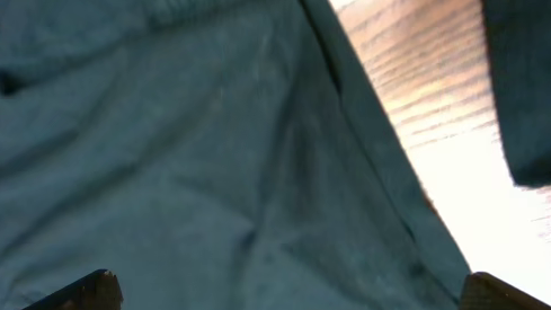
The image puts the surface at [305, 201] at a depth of 9.7 inches.
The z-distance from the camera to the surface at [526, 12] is 6.4 inches.
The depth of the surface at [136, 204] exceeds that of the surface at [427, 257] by 1.6 inches.
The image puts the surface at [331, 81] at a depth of 8.1 inches.
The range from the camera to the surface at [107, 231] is 12.5 inches.
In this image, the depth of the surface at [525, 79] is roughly 7.0 inches.
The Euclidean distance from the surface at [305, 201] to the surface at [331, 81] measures 3.3 inches.
